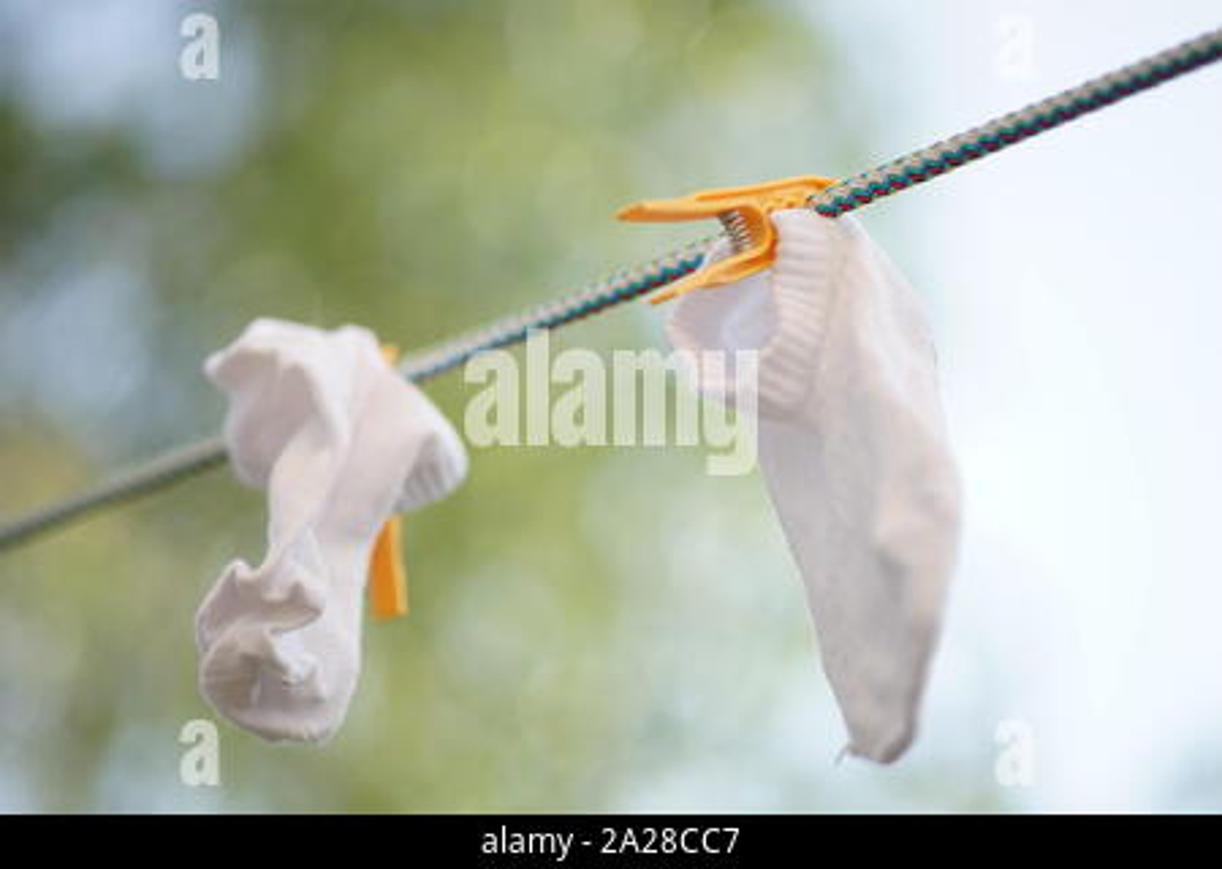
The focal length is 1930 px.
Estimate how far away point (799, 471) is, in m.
0.45
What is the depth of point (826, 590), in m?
0.43
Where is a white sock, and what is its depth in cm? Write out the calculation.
Position in the image: (848, 454)
Edge pixels: (794, 210), (908, 742)
Span in the image = √((908 - 794)² + (742 - 210)²) = 544 px
Real span ≈ 12.1 cm
Depth = focal length · real span / span in the image = 1930 · 12.1 / 544 = 42.9 cm
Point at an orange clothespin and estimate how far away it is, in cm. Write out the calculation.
Position in the image: (389, 558)
Edge pixels: (386, 617), (392, 346)
Span in the image = √((392 - 386)² + (617 - 346)²) = 271 px
Real span ≈ 7.8 cm
Depth = focal length · real span / span in the image = 1930 · 7.8 / 271 = 55.5 cm
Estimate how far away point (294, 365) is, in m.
0.53
